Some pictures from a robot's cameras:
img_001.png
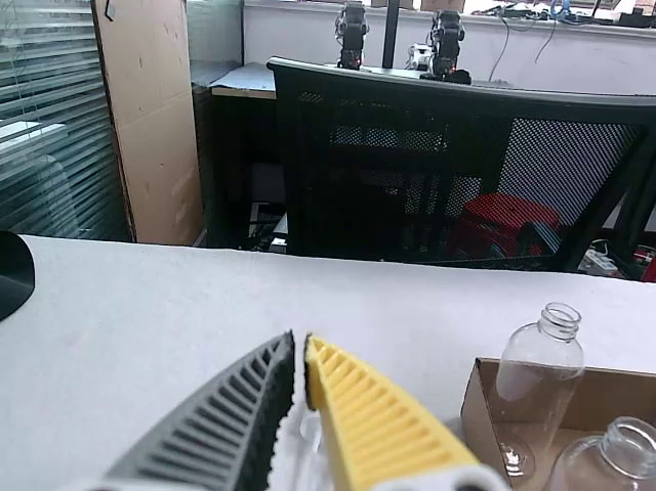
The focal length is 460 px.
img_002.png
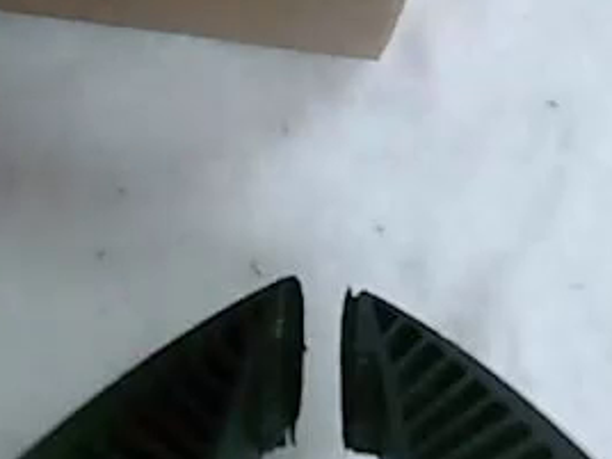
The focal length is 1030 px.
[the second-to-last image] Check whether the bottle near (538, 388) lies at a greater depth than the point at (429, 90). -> Nope.
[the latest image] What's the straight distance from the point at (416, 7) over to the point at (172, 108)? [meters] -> My estimate is 0.042 metres.
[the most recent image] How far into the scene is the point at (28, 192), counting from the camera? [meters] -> 0.166 metres, roughly.
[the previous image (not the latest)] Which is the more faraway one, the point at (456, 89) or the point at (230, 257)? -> Farther: the point at (456, 89)
